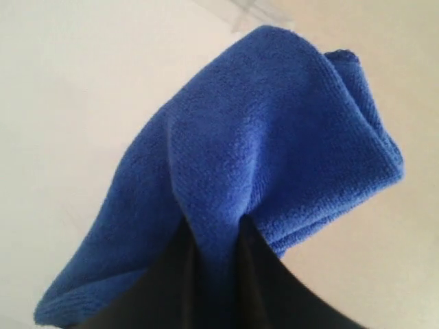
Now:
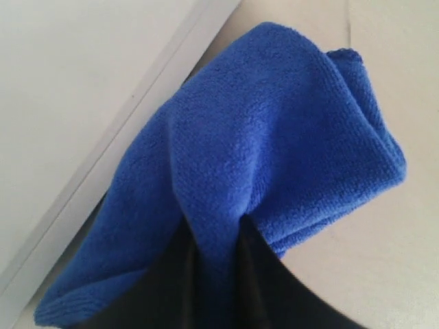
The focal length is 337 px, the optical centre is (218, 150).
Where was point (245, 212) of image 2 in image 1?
moved
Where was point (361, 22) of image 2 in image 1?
hidden
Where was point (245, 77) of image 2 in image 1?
moved
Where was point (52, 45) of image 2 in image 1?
hidden
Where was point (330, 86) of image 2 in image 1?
moved
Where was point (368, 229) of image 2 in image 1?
[337, 231]
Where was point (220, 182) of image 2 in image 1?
moved
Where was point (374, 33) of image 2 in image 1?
hidden
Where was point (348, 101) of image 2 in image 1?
moved
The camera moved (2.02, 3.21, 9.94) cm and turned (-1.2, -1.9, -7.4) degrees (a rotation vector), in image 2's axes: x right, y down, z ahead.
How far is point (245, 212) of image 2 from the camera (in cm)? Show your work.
In image 1: it moved, so can't triangulate
Estimated depth ≈ 11.4 cm
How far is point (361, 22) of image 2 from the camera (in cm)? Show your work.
In image 1: hidden, so can't triangulate
Estimated depth ≈ 16.9 cm
